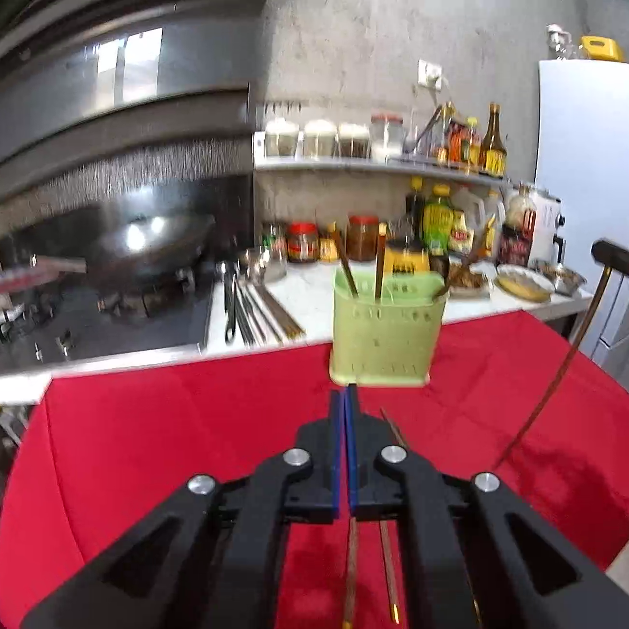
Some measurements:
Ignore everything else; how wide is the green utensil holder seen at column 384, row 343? 13.2 cm
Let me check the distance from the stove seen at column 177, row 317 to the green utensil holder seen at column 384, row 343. 39.5 cm
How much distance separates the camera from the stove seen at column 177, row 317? 51.2 cm
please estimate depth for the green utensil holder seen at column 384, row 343 36.6 cm
